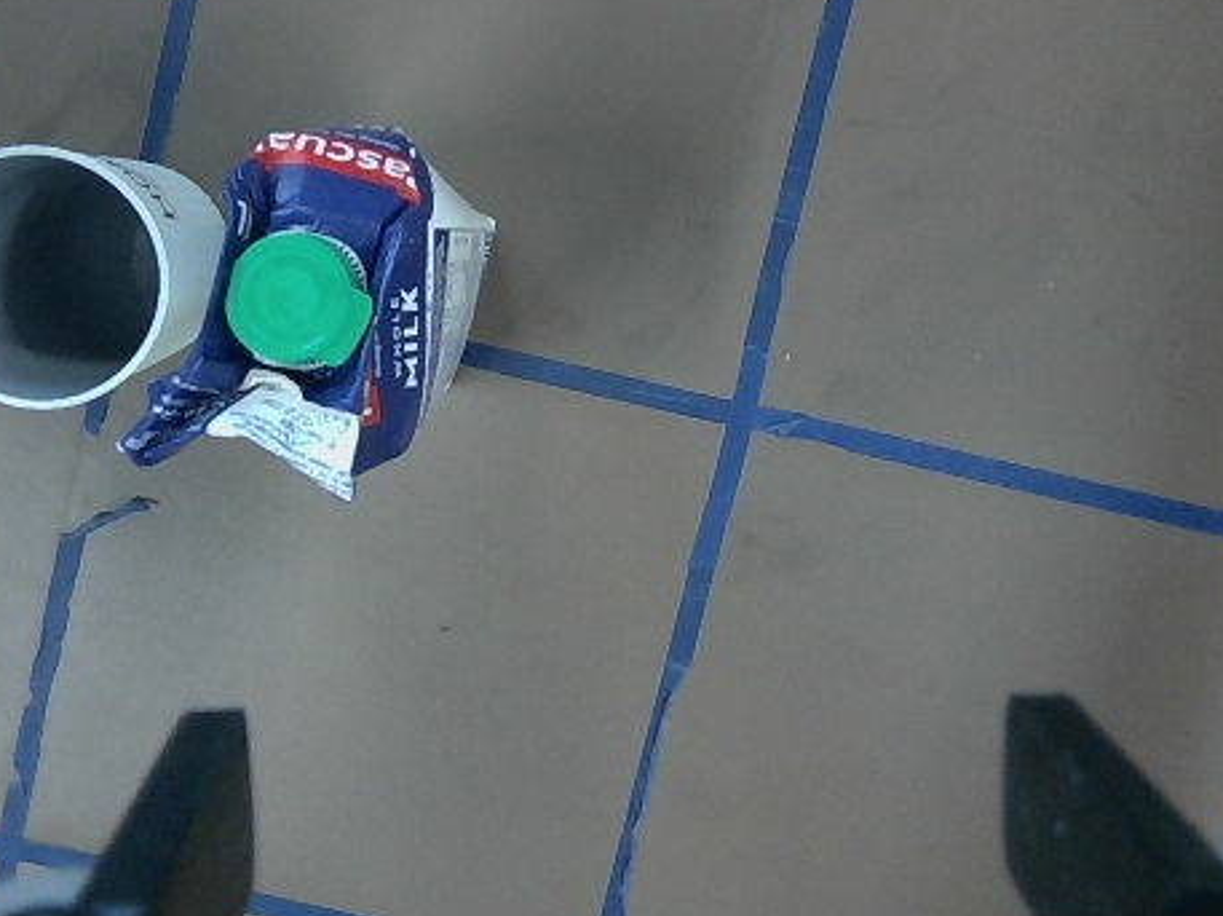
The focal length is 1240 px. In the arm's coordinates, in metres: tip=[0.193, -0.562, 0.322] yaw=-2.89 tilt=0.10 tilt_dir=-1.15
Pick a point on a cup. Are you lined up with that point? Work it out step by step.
Cup: at (60, 266)
Where the gripper would land: (577, 419)
Error right in the image ≈ -0.200 m
Error up in the image ≈ 0.065 m
Image right, in the arm's axes = (cos(yaw), sin(yaw)) = (cos(-2.89), sin(-2.89)) = (-0.969, -0.249)
Image up, in the arm's axes = (-sin(yaw), cos(yaw)) = (0.249, -0.969)
Move = error right × image right + error up × image up = -0.200 × (-0.969, -0.249) + 0.065 × (0.249, -0.969) = (0.210, -0.013) m
Target = tip + move = (0.193, -0.562) + (0.210, -0.013) = (0.403, -0.575) m
Length of the move = √(0.210² + (-0.013)²) = 0.210 m
Lined up (within 0.02 m)? 0.210 ≥ 0.02, so no
